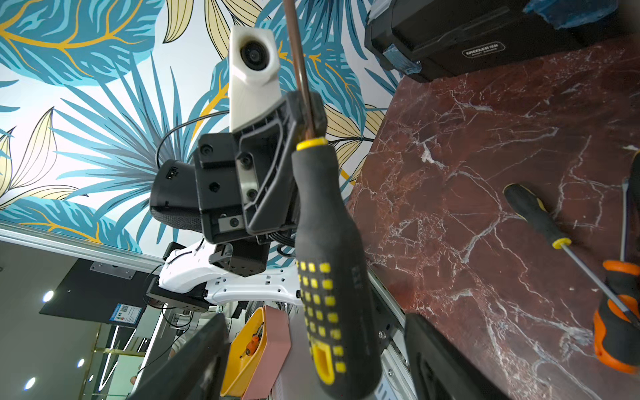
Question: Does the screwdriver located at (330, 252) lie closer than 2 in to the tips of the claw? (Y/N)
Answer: Y

